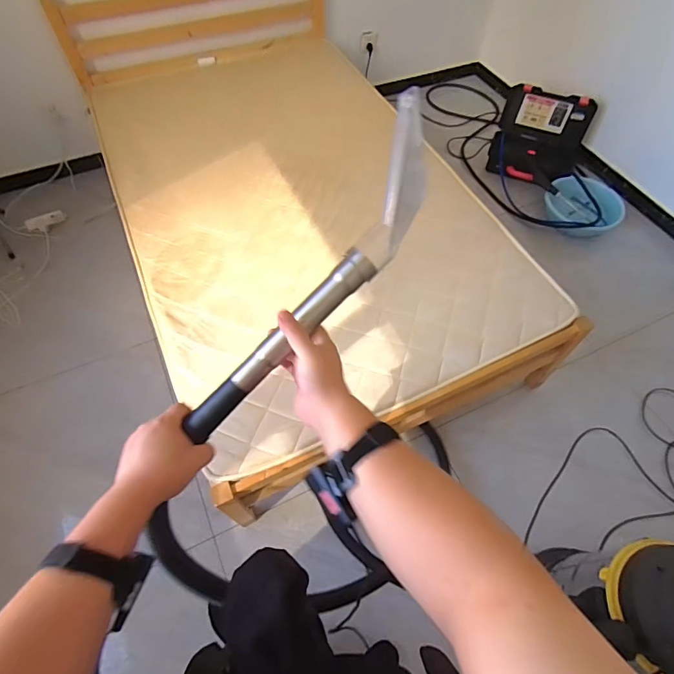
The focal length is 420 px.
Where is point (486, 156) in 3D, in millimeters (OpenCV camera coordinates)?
(781, -943, 2179)

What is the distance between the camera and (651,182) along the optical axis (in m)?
2.11

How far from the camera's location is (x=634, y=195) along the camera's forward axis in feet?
6.96

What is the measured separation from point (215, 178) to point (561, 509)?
164.6cm

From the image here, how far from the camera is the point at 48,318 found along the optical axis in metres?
1.62

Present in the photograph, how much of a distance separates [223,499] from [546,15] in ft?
8.81

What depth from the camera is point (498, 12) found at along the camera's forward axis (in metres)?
2.23

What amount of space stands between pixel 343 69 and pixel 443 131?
78.4cm

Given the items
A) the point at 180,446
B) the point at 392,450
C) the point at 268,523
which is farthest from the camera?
the point at 268,523

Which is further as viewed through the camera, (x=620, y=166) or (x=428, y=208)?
(x=620, y=166)

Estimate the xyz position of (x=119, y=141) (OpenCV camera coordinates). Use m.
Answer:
(-0.838, -0.753, 1.608)

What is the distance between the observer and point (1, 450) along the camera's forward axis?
144.2 centimetres

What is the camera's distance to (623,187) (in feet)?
6.96

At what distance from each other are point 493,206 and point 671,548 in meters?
1.69

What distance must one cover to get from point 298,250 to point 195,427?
1.02 m

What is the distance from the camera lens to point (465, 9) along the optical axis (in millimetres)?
2249

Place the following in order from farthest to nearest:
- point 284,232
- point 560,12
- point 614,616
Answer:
point 560,12 → point 284,232 → point 614,616

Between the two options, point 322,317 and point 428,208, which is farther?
point 428,208

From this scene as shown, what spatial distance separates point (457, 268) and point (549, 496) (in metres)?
0.81

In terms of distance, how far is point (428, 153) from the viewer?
1611 mm

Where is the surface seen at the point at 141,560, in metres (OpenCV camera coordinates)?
(-0.201, 0.229, 0.428)

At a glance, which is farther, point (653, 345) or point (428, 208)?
point (653, 345)

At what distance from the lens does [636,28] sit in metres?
1.91
